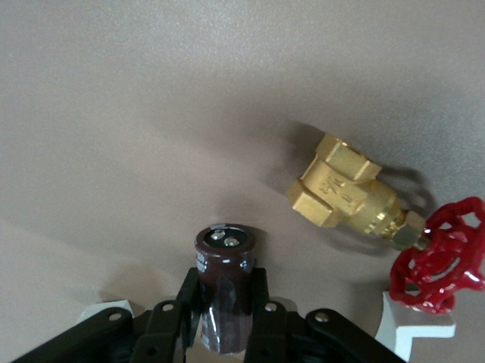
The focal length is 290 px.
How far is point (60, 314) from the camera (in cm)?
19.5
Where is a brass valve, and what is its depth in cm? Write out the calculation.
Pixel: (345, 198)
Endpoints: (308, 168), (416, 241)
Size in pixels = √((416 - 308)² + (241 - 168)²) = 130 px
True size ≈ 5.2 cm
Depth = focal length · true size / size in pixels = 290 · 5.2 / 130 = 11.6 cm
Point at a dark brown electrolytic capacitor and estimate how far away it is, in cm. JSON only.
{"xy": [225, 261], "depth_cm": 13.2}
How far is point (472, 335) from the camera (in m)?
0.160
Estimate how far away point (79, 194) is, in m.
0.163
